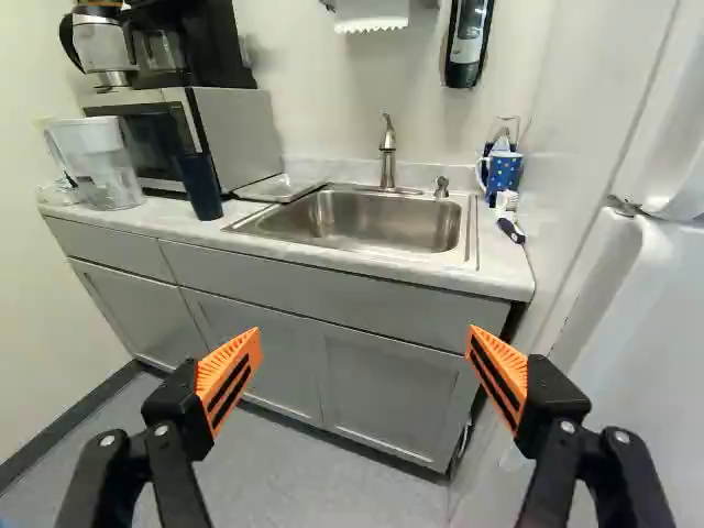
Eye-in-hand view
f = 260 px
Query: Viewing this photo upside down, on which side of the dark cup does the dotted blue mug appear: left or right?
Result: Left
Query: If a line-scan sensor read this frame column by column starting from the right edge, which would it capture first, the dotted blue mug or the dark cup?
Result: The dotted blue mug
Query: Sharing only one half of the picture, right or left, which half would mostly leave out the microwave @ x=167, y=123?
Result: Right
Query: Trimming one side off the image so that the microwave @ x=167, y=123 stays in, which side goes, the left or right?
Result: Right
